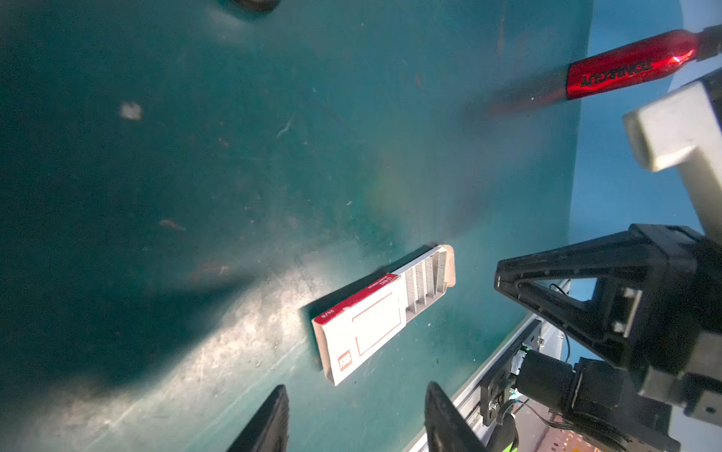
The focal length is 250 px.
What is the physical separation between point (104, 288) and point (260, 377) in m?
0.08

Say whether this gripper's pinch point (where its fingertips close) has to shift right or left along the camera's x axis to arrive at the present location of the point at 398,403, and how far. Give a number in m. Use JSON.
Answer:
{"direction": "right", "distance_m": 0.035}

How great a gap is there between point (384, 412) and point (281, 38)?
9.57 inches

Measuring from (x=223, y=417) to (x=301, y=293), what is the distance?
6.6 centimetres

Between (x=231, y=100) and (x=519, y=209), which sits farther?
(x=519, y=209)

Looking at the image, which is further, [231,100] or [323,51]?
[323,51]

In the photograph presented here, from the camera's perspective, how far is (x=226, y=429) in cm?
12.6

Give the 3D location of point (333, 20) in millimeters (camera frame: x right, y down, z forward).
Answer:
(-13, -108, 134)

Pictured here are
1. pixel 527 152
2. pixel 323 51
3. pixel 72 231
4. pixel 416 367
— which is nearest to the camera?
pixel 72 231

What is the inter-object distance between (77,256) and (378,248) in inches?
5.62

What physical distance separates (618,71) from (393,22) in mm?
365

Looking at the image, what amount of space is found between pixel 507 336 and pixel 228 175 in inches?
15.97

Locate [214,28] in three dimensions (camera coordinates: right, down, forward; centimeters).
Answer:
(-5.8, -7.9, 10.2)

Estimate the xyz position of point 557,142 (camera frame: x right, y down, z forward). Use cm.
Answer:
(30.5, -13.7, 38.5)

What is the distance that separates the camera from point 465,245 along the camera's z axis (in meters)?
0.25

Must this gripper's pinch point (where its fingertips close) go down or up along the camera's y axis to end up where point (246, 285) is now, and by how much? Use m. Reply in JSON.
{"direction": "up", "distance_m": 0.029}

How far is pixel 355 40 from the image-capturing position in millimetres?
143

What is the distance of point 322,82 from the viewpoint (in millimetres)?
134

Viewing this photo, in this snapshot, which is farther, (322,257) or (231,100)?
(322,257)

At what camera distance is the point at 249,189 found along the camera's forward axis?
0.12 m

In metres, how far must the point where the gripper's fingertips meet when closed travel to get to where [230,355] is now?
0.07

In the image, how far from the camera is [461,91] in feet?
0.70

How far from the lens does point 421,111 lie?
0.19 metres

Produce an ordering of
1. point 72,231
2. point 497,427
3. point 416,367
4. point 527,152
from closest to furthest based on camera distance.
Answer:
point 72,231
point 416,367
point 527,152
point 497,427

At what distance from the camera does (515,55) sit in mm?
266

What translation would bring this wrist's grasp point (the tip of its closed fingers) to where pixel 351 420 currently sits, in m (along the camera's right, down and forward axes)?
(-0.004, 0.072, 0.089)

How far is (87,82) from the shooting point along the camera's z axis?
0.08 metres
